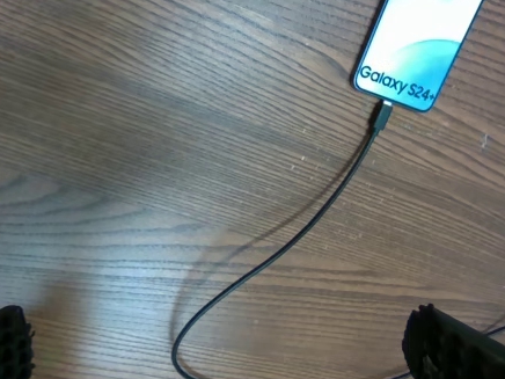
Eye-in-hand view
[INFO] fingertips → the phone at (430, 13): 294 millimeters
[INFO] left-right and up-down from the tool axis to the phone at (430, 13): right: 162 millimeters; up: 72 millimeters
